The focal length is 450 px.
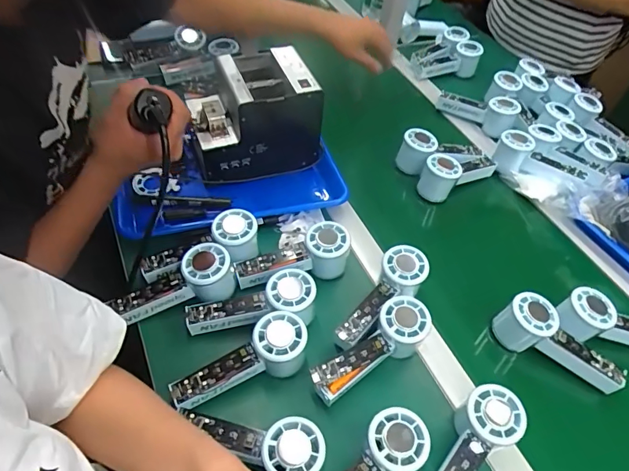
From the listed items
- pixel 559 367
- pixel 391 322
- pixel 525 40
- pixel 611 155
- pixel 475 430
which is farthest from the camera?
pixel 525 40

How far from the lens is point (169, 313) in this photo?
546mm

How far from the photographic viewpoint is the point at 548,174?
75.5 centimetres

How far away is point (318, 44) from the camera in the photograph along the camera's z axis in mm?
922

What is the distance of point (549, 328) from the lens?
1.752 feet

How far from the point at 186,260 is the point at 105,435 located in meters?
0.224

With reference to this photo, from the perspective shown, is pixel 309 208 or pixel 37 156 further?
pixel 309 208

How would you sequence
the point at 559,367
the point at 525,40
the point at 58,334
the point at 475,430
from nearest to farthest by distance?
the point at 58,334
the point at 475,430
the point at 559,367
the point at 525,40

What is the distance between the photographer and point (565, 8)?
3.583ft

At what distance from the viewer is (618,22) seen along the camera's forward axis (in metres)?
1.067

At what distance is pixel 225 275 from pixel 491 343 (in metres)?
0.366

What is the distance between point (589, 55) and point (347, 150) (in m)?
0.660

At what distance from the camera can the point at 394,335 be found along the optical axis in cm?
50.2

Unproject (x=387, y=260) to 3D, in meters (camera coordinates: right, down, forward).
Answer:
(0.093, 0.031, 0.567)

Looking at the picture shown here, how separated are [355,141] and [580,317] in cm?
80.7

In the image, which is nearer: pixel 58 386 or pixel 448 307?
pixel 58 386

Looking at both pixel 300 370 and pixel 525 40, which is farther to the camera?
pixel 525 40

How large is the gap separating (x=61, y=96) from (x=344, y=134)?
773 mm

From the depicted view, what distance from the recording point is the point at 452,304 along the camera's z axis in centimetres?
89.8

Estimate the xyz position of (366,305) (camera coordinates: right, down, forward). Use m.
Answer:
(0.062, 0.084, 0.533)

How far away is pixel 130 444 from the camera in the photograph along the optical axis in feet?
1.086

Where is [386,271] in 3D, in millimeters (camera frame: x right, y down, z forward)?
(90, 44, 558)

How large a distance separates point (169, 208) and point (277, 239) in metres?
0.161
